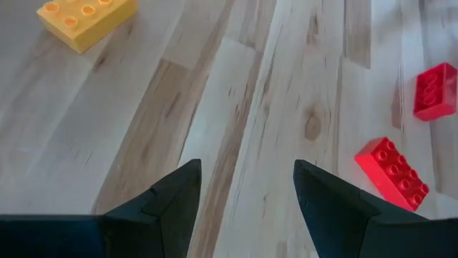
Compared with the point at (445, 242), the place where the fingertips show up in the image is higher.
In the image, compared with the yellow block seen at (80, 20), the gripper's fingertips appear lower.
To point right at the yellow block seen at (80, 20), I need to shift 12.0 cm to the left and 7.4 cm up.
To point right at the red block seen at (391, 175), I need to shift 13.4 cm to the right and 5.2 cm down.
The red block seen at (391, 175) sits 20.6 cm from the camera.
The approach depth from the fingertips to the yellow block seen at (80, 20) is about 8.8 cm.
